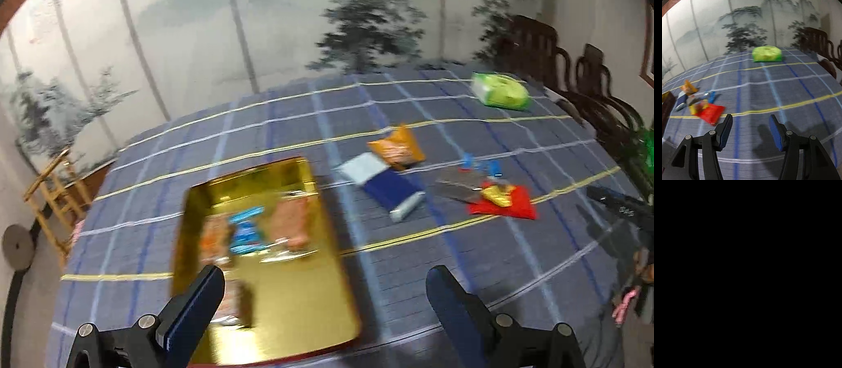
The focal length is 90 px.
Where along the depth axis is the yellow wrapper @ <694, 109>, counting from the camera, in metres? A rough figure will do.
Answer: 0.19 meters
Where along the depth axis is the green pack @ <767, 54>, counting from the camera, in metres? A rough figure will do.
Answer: 0.36 meters
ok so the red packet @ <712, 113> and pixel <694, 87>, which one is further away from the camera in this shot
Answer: pixel <694, 87>
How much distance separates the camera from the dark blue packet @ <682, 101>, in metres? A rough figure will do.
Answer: 0.25 meters
